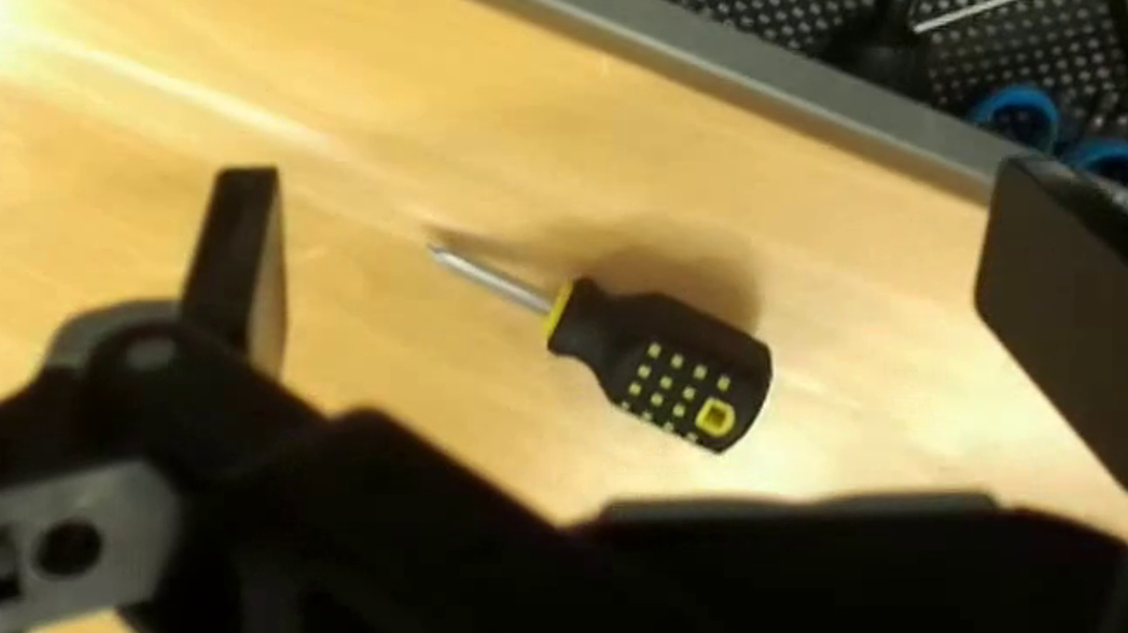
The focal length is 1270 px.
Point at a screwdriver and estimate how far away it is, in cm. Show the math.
Location: (670, 359)
Edges: (430, 248), (760, 409)
Size in the image = √((760 - 430)² + (409 - 248)²) = 367 px
Actual size ≈ 10.0 cm
Distance = focal length · actual size / size in the image = 1270 · 10.0 / 367 = 34.6 cm
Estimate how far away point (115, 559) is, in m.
0.10
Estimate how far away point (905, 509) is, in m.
0.09
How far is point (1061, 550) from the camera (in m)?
0.09
